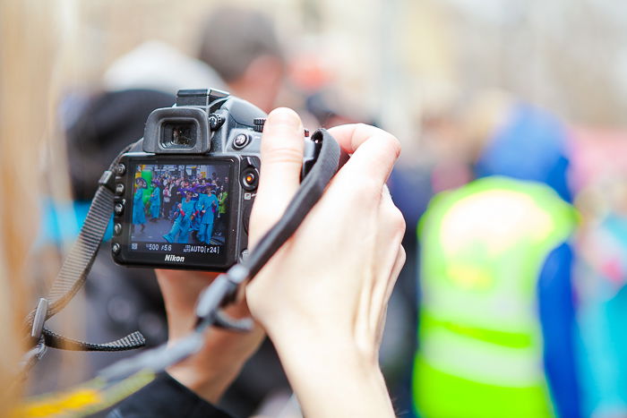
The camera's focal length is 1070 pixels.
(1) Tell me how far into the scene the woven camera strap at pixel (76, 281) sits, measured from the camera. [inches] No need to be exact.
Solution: Somewhere near 23 inches.
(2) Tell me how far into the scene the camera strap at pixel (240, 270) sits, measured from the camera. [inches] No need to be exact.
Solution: Somewhere near 19 inches.
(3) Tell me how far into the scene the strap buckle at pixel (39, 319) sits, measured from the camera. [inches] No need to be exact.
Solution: Somewhere near 21 inches.
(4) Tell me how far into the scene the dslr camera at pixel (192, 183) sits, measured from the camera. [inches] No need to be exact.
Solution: Somewhere near 22 inches.
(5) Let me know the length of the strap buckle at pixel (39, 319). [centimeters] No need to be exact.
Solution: I make the strap buckle at pixel (39, 319) about 2 centimeters.
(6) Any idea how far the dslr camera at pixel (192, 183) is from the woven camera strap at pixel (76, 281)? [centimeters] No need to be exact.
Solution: I'd say 8 centimeters.
